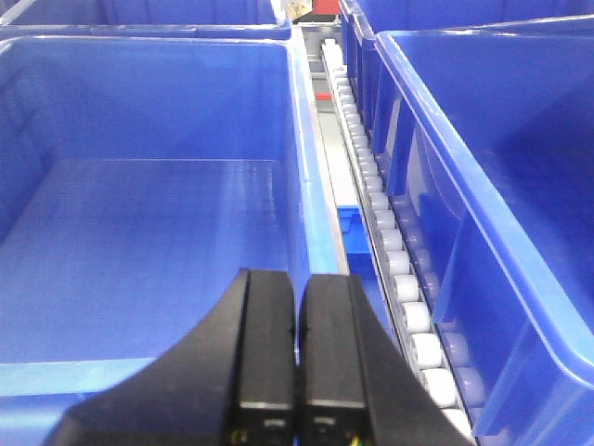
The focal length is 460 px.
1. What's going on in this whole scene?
A dark two-fingered gripper hangs over a group of blue open-topped bins. The bin on the left looks empty, and another sits to the right. Between them is a gap with rows of small white wheels.
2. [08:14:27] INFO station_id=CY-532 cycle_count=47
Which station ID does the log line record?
The station ID recorded is CY-532.
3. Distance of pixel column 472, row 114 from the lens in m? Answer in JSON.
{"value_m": 0.639}
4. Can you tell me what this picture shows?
It shows large, empty-looking blue bins seen from above, with lines of small white wheels running between them and dark gripper fingers at the bottom edge.
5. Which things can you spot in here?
Blue bins, white wheels, dark gripper fingers
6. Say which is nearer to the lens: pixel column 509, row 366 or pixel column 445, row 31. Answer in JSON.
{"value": "pixel column 509, row 366"}
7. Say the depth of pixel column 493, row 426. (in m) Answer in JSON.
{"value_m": 0.326}
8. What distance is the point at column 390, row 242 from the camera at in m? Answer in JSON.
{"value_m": 0.528}
